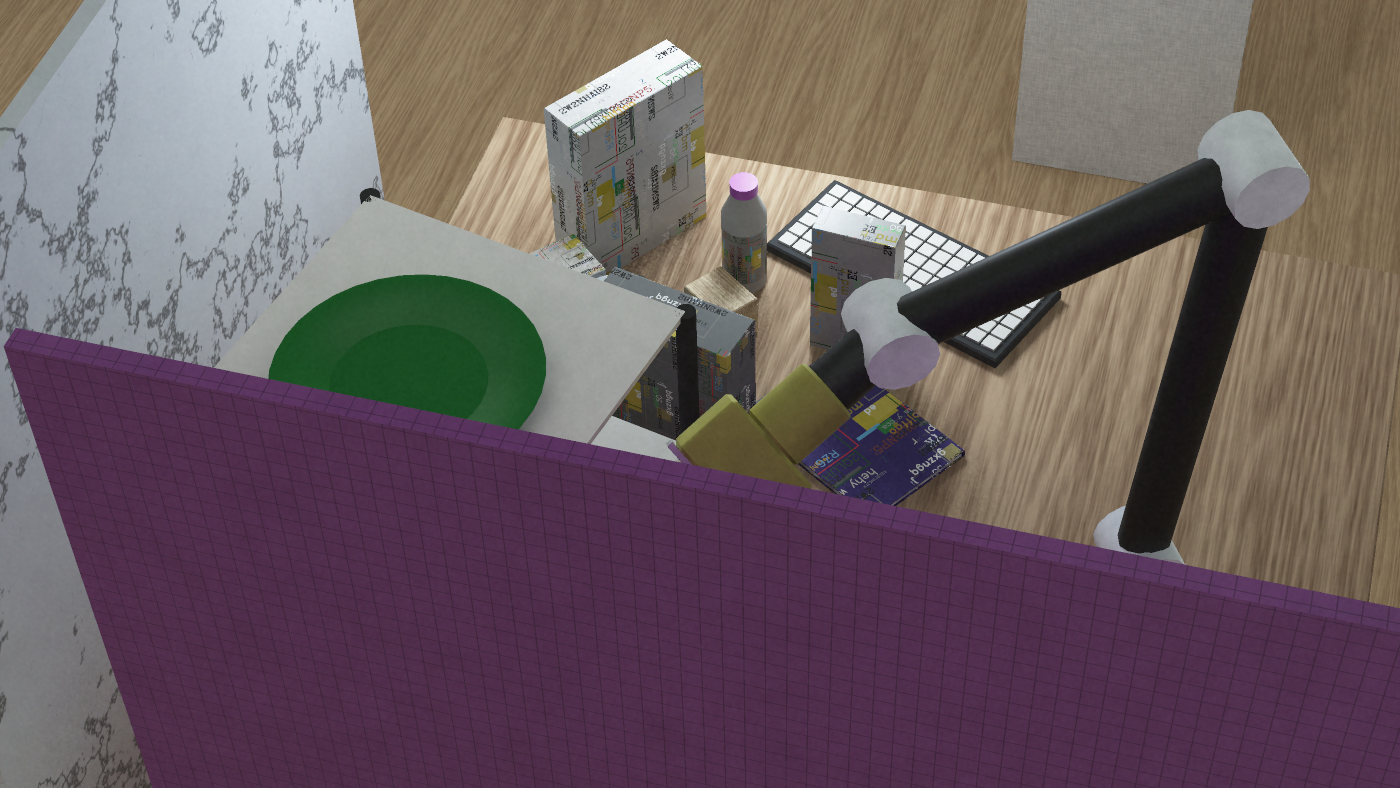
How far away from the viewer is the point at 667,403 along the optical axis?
94.73 inches

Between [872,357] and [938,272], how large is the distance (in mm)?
654

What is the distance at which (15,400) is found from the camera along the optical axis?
220.3 centimetres

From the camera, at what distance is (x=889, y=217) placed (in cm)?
271.1

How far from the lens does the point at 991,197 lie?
3908 mm

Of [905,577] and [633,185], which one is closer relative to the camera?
[905,577]

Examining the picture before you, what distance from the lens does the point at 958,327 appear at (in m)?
2.020

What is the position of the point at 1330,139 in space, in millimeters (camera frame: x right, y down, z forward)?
(1030, -416, 3984)

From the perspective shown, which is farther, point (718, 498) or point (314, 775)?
point (314, 775)

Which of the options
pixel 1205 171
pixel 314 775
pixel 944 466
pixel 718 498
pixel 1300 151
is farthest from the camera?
pixel 1300 151

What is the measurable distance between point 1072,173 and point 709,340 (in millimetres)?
1749

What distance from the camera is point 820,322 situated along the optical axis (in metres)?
2.572

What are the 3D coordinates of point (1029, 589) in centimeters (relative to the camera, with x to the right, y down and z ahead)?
(22.8, 13.5, 168.8)

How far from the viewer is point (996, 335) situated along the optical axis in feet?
8.483

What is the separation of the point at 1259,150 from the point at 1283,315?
2.463 ft

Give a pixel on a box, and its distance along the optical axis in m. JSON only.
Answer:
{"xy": [629, 156], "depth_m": 2.585}

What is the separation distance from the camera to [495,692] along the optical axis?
1.974m

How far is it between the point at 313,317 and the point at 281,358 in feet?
0.175
